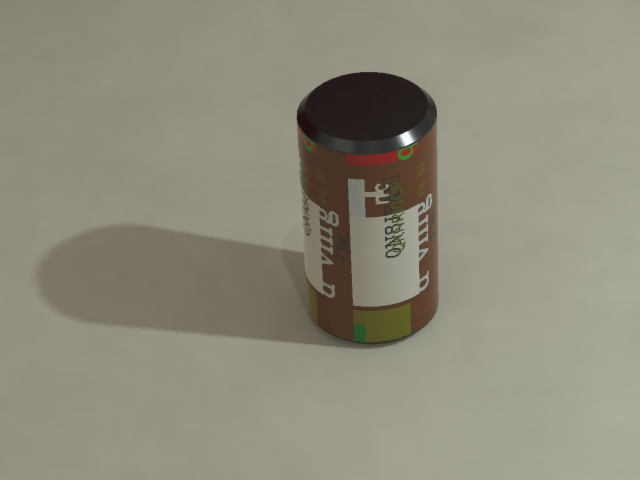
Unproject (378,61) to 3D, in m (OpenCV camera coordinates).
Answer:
(0.034, -0.104, 1.302)

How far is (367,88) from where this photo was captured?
106.0 centimetres

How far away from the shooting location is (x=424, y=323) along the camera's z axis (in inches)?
43.37

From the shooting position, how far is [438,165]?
1.217 metres

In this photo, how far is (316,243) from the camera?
1.073 metres

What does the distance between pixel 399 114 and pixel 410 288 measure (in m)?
0.091

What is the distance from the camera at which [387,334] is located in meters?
1.092

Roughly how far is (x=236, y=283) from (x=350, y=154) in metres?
0.143

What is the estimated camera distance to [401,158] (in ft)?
3.384

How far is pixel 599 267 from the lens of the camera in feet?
3.743

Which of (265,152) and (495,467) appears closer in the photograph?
(495,467)

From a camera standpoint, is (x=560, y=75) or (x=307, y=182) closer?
(x=307, y=182)

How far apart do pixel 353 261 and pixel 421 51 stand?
10.84 inches

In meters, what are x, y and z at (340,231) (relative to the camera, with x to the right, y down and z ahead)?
(0.010, -0.004, 1.056)

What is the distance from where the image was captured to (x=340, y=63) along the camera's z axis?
51.24 inches

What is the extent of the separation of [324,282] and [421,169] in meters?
0.080
